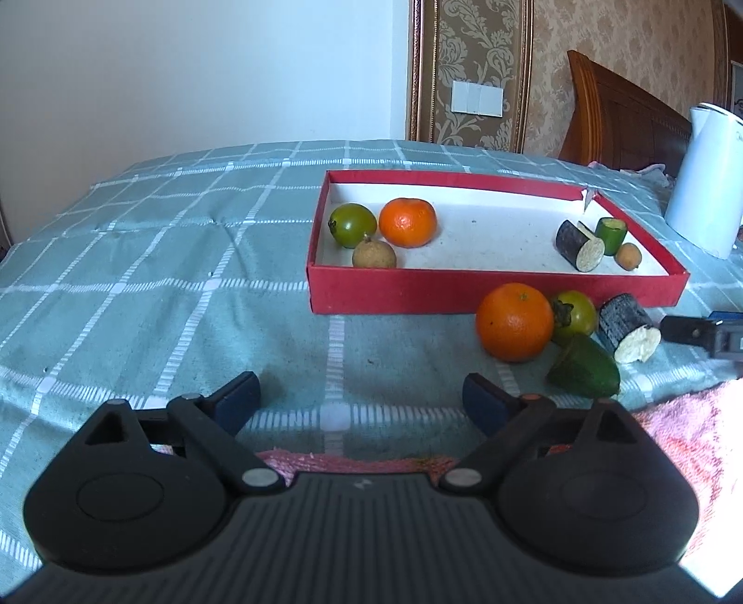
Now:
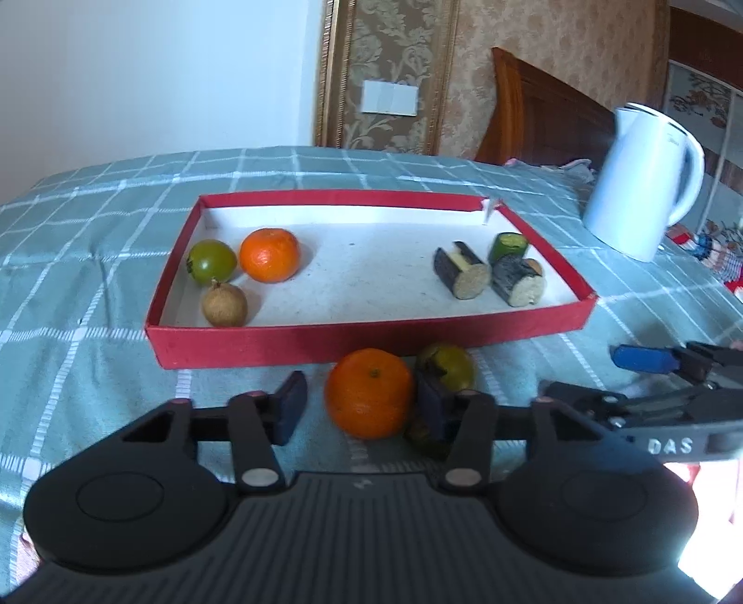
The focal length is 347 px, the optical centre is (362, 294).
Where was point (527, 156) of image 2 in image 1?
[607, 160]
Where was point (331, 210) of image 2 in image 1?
[451, 191]
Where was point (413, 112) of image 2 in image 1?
[500, 113]
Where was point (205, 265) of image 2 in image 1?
[348, 226]
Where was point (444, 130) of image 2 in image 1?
[528, 132]
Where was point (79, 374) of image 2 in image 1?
[215, 319]
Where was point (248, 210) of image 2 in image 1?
[373, 187]
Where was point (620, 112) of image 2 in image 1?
[694, 111]
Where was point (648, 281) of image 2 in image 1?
[725, 275]
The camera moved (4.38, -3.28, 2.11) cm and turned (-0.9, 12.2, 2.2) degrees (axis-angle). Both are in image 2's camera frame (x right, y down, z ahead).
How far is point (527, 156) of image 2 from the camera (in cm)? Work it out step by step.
In image 1: (607, 160)
Lens distortion: too large to triangulate
Estimated depth ~ 107.5 cm
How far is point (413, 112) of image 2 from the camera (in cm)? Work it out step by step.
In image 1: (500, 113)
Lens distortion: too large to triangulate
Estimated depth ~ 87.9 cm
